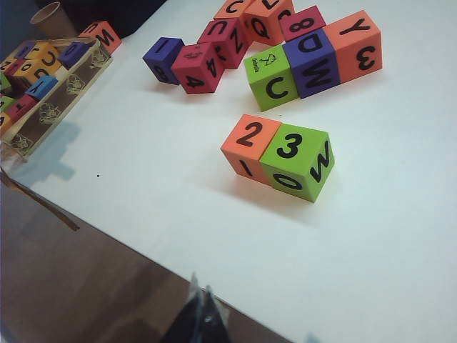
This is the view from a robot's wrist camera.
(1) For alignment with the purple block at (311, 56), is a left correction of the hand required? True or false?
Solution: false
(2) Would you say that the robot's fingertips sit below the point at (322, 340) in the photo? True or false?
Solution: False.
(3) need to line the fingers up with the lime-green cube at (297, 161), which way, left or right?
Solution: right
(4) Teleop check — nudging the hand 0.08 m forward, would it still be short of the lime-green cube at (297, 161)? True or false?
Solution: true
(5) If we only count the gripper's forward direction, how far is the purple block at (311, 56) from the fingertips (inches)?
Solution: About 12.5 in, forward only.
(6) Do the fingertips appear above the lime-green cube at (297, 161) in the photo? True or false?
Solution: False.
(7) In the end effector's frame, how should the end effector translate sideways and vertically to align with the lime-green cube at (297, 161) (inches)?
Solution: Move 2.5 in right and 2.6 in down.
